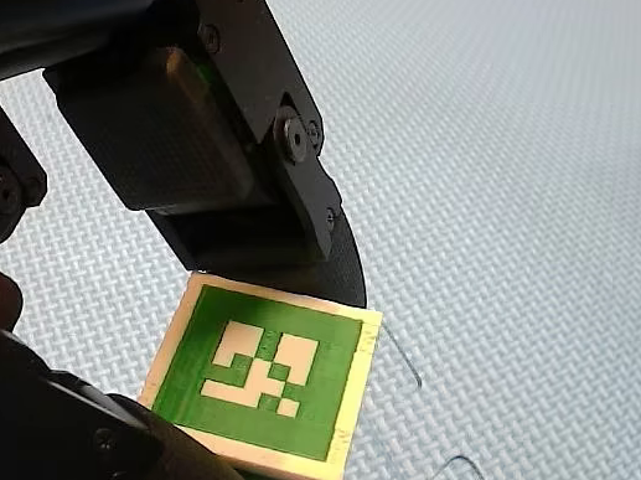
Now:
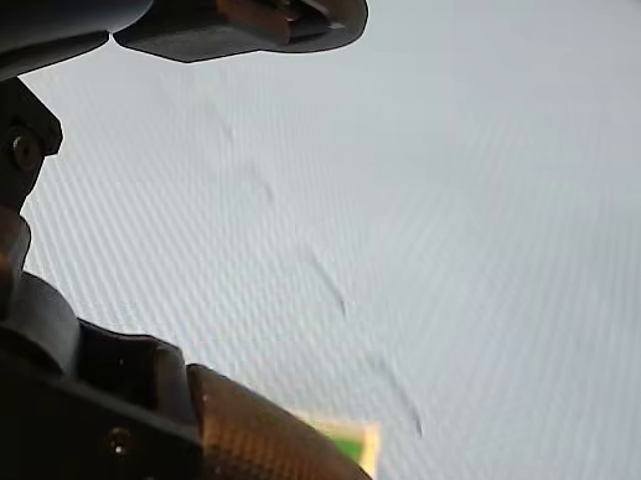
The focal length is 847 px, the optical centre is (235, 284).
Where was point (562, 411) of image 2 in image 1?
[583, 363]
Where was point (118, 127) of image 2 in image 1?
hidden
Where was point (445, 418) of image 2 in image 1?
[450, 373]
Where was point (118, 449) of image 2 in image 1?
on the gripper
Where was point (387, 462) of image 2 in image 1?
[383, 420]
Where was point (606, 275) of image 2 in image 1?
[628, 225]
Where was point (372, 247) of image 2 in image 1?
[371, 202]
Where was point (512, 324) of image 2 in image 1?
[525, 275]
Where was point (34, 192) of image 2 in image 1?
hidden
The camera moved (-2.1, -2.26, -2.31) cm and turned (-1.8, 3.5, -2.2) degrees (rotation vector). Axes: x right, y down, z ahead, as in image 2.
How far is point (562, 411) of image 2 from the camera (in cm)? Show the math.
Same point in image 1: (583, 363)
Lens distortion: too large to triangulate
Depth: about 26.0 cm
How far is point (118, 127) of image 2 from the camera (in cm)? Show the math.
Same point in image 1: hidden, so can't triangulate
Depth: about 37.1 cm
